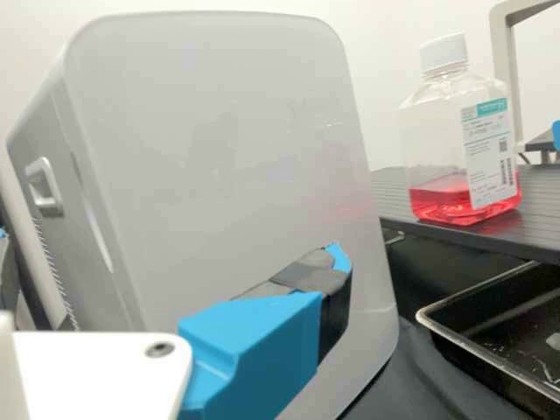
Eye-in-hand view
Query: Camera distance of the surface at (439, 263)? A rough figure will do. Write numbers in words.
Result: sixty-six centimetres
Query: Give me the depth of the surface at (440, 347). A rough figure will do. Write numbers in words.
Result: forty-one centimetres
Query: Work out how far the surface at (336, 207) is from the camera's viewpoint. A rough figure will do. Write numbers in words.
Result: thirty-seven centimetres
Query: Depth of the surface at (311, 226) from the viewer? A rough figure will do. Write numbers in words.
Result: thirty-four centimetres
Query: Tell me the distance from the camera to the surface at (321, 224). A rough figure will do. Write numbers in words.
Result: thirty-five centimetres
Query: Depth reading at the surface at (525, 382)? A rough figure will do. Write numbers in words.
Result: thirty-one centimetres
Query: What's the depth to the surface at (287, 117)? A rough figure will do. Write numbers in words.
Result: thirty-two centimetres
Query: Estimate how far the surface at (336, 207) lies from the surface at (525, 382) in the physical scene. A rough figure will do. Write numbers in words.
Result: twenty centimetres
